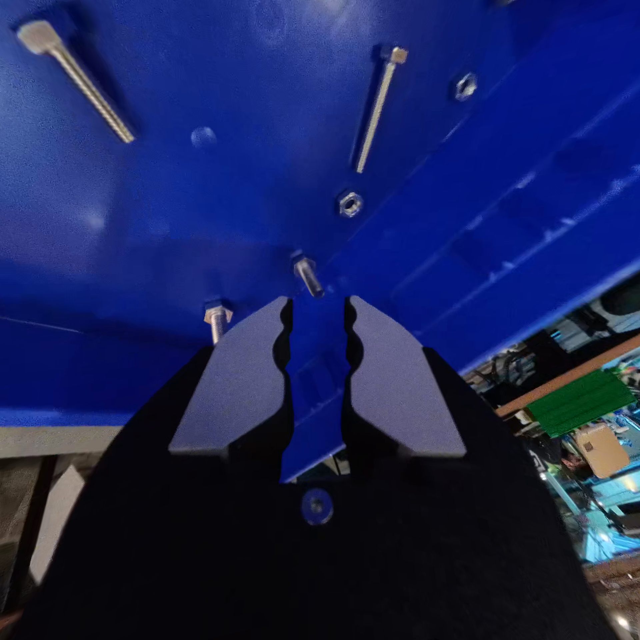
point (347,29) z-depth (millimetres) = 97
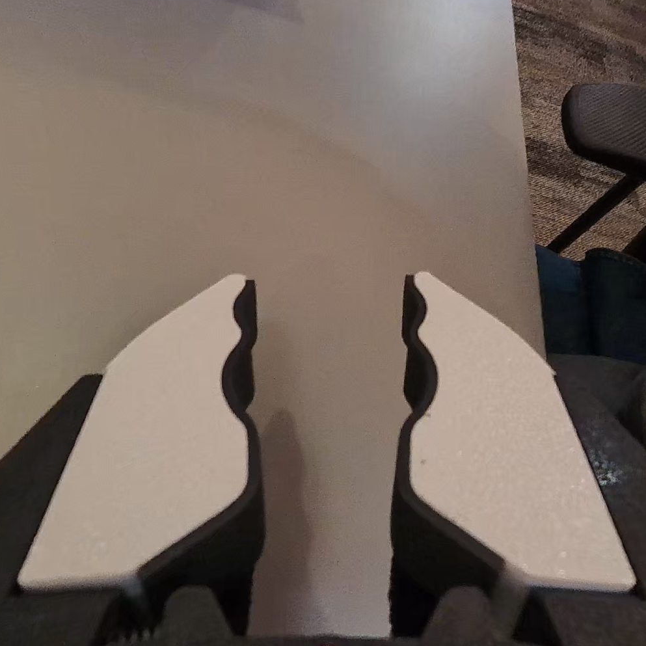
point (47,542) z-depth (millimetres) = 66
